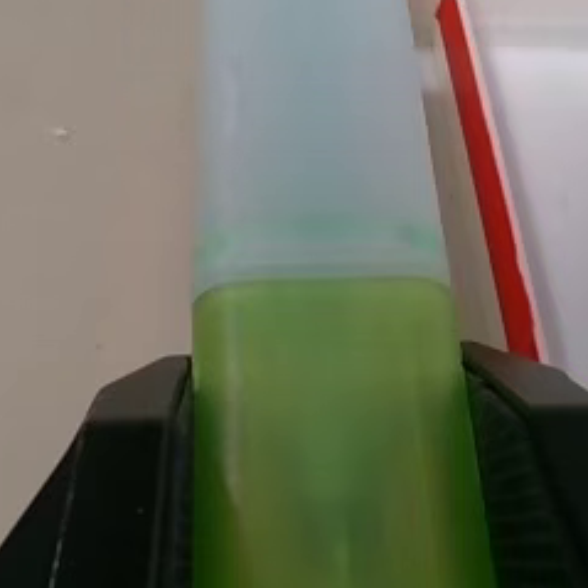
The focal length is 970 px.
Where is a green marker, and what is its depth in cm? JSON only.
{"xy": [343, 574], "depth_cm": 7.7}
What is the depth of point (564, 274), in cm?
14.7
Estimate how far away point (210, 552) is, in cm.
8.1
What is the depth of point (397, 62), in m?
0.112
